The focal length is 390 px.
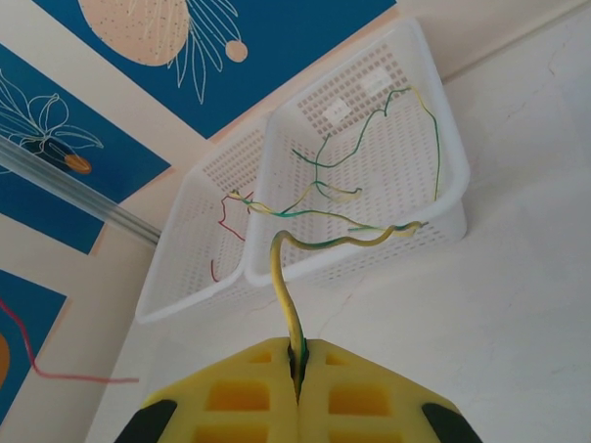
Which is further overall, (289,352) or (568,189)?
(568,189)

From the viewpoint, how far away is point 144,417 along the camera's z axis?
2.35 inches

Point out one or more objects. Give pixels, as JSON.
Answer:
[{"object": "yellow-green cable", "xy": [276, 270]}]

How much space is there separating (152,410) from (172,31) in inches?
24.77

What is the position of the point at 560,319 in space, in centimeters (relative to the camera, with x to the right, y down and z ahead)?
(21.1, 7.8, 30.4)

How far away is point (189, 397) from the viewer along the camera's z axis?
65mm

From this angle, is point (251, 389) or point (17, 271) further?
point (17, 271)

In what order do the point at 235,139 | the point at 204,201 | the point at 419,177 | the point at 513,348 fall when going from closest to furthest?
the point at 513,348, the point at 419,177, the point at 235,139, the point at 204,201

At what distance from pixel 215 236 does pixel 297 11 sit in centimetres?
41.8

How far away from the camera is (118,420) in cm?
67.3

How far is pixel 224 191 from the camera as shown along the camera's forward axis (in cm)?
79.8

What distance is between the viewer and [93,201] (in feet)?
3.094

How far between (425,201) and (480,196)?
0.063 meters

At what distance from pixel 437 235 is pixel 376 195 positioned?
0.150 meters

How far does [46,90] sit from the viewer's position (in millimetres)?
701

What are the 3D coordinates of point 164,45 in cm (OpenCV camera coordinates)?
(-20.6, -27.7, 60.0)

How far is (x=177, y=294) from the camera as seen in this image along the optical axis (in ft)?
2.085

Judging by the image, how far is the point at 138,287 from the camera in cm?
97.7
